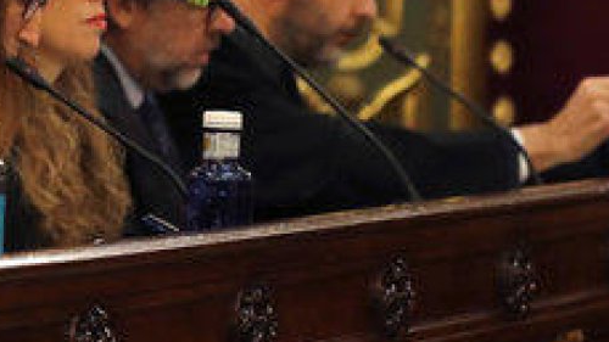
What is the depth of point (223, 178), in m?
7.18
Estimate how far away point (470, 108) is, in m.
9.12
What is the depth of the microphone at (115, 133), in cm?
687.5
